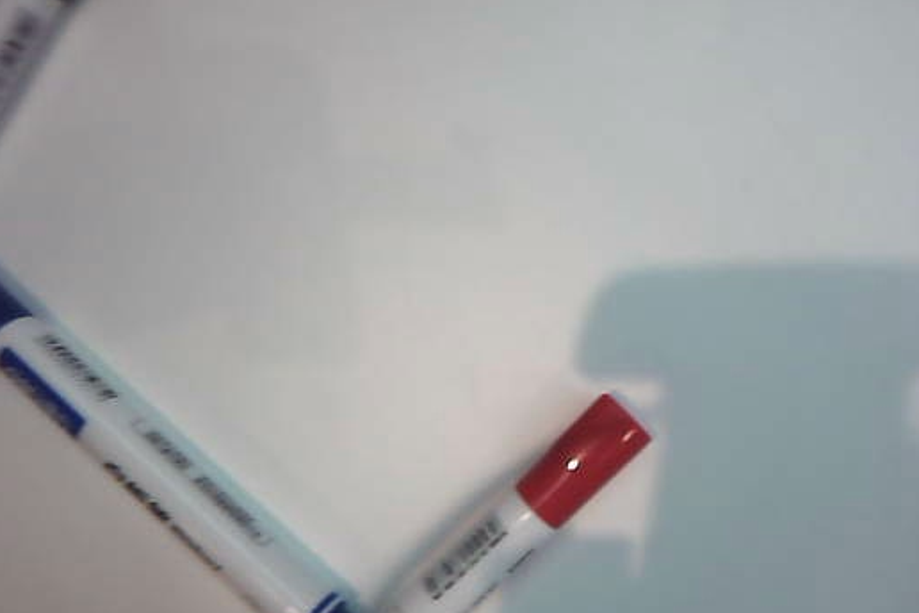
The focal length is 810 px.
Query: Judging by the image, how wide do you think the red cap at (606,437) is, in millimeters? Reply in plain English.
Result: I'd say 15 mm.
Query: Check the length of the red cap at (606,437). Give it in millimeters. Reply in plain English.
Result: 31 mm.
